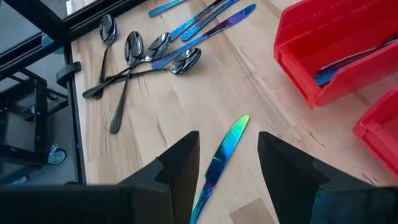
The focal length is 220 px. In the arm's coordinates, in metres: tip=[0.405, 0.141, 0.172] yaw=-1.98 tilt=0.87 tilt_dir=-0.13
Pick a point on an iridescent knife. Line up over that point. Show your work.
Iridescent knife: at (221, 158)
Where the gripper would land: (264, 183)
Error right in the picture: about -0.053 m
Error up in the picture: about 0.032 m
Picture right, in the arm's axes = (cos(yaw), sin(yaw)) = (cos(-1.98), sin(-1.98)) = (-0.398, -0.917)
Picture up, in the arm's axes = (-sin(yaw), cos(yaw)) = (0.917, -0.398)
Move = error right * picture right + error up * picture up = -0.053 * (-0.398, -0.917) + 0.032 * (0.917, -0.398) = (0.050, 0.036) m
Goal = tip + move = (0.405, 0.141) + (0.050, 0.036) = (0.455, 0.177) m
Length of the move = sqrt(0.050^2 + 0.036^2) = 0.062 m
Lined up before the move (within 0.02 m)? 0.062 >= 0.02, so no
